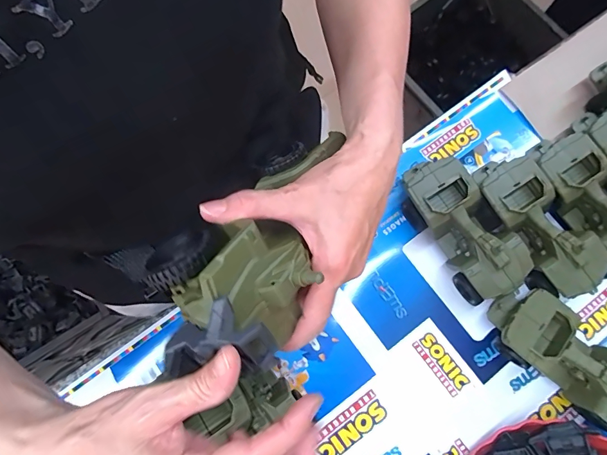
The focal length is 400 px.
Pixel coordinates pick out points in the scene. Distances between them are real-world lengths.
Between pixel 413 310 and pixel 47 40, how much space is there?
0.465 meters

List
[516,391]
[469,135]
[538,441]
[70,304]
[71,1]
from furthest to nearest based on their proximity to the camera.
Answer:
[70,304] > [469,135] > [516,391] > [538,441] > [71,1]

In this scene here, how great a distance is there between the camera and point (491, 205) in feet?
1.553

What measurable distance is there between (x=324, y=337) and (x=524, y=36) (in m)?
1.057

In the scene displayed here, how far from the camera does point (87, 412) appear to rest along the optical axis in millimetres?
216

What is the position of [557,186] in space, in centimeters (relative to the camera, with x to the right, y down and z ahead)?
(30.9, -5.0, 47.2)

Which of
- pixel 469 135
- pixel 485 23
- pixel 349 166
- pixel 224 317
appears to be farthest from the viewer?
pixel 485 23

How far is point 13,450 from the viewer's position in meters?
0.214

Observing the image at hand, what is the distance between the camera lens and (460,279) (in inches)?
18.68

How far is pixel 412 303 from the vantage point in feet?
1.688

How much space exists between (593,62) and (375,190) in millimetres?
703

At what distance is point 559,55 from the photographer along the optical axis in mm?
740

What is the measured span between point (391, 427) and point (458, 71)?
105.8 centimetres

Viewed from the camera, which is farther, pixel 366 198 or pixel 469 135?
pixel 469 135

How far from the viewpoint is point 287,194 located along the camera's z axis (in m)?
0.252

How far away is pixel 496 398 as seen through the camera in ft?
1.581

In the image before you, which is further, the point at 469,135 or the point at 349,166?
the point at 469,135

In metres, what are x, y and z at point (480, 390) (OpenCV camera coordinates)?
(0.218, 0.201, 0.483)

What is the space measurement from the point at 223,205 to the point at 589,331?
0.501 meters

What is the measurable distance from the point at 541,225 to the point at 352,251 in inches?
13.02

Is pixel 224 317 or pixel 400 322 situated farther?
pixel 400 322

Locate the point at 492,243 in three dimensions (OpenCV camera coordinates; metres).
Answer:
(0.214, 0.018, 0.443)

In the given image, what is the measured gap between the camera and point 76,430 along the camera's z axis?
20.8 cm
